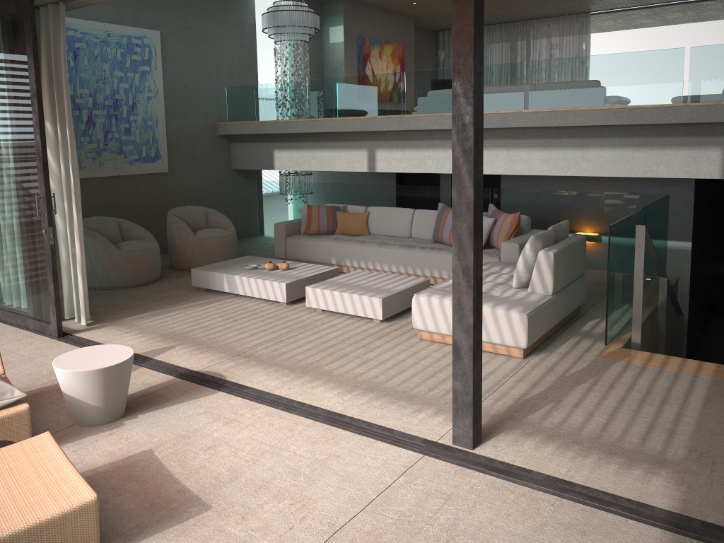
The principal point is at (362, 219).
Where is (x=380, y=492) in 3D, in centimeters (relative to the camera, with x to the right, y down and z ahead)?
(9, 134, 306)

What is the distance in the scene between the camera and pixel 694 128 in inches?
255

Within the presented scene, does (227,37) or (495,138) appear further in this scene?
(227,37)

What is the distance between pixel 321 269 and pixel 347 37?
21.2 ft

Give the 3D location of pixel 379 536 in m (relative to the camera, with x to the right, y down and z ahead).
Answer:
(0.08, 1.39, 2.73)

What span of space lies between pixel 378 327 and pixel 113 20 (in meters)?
5.86

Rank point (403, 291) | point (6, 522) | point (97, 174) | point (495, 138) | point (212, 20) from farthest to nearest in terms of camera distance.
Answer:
point (212, 20), point (97, 174), point (495, 138), point (403, 291), point (6, 522)

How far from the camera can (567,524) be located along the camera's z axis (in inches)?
110

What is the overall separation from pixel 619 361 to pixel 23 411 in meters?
3.99

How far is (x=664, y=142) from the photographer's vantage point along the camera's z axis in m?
6.66

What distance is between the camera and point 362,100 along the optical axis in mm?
8690

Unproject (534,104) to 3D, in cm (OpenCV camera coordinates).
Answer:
(202, -134, 732)

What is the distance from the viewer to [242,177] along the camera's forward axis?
1066 cm

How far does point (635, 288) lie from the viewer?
4951 millimetres

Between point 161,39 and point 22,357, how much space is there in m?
5.55

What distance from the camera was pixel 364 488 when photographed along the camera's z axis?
3105 millimetres

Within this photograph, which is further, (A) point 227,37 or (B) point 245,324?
(A) point 227,37

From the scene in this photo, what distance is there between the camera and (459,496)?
119 inches

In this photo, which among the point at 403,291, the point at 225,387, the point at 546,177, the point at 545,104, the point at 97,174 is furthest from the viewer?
the point at 546,177

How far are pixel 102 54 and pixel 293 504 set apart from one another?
7.19 m

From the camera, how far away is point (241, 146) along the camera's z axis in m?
10.3

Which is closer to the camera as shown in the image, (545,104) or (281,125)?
(545,104)

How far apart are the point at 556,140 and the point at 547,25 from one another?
8.03 meters
